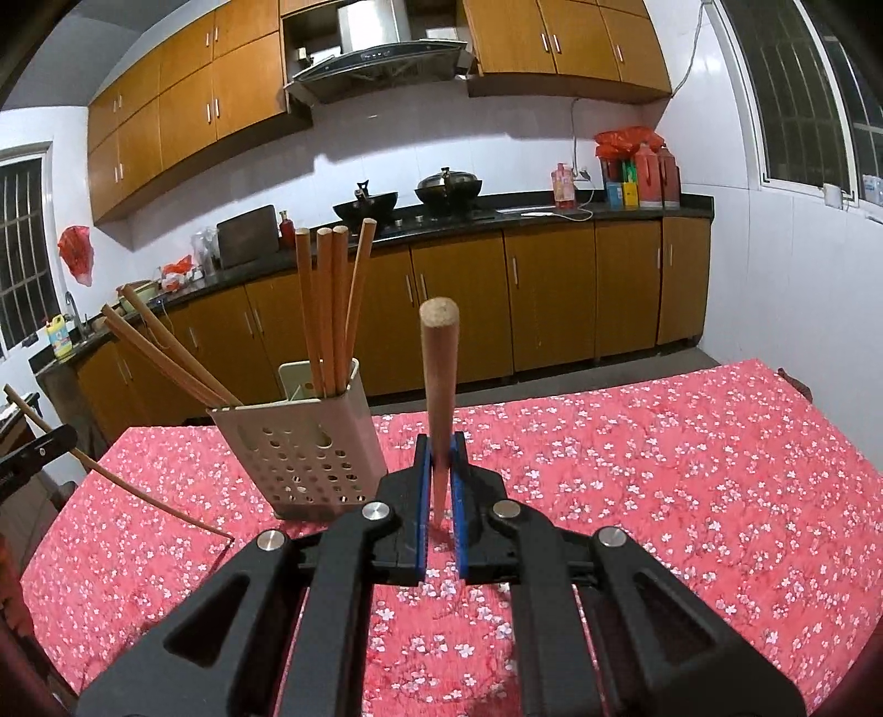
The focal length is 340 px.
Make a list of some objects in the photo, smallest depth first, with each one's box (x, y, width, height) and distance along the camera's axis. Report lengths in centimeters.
1. beige plastic utensil holder: [209, 359, 178, 162], 24.9 cm
2. red bottle: [634, 143, 29, 65], 127.0 cm
3. wooden cabinet: [658, 218, 53, 126], 127.1 cm
4. wooden cabinet: [596, 222, 65, 135], 130.3 cm
5. wooden cabinet: [412, 234, 101, 149], 132.8 cm
6. red bottle: [657, 144, 24, 65], 132.9 cm
7. wooden cabinet: [505, 222, 91, 149], 135.5 cm
8. wooden cabinet: [354, 248, 69, 147], 146.2 cm

